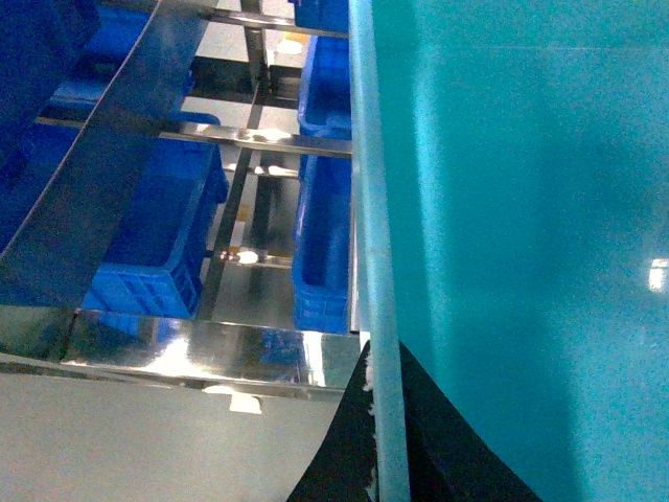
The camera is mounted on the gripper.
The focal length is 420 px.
Input: Depth of the surface at 70,61 from the viewer (inches)?
Output: 16.6 inches
Input: What's the depth to the surface at 602,201 (inches)?
Output: 6.8 inches
Input: What's the length of the vector from the surface at 635,31 to the surface at 70,61 (inches)?
Output: 18.7 inches
Input: what's the real distance the surface at 520,78 to the surface at 556,159
Use inches.
Output: 1.5 inches
Input: how far away is the surface at 641,438 from the camera in this shot
Use inches.
Output: 6.0 inches
Input: What's the range from the camera to the surface at 520,78 (inches)?
Output: 7.1 inches
Input: The surface at 635,31 is how far from the camera (inches)?
Output: 7.2 inches
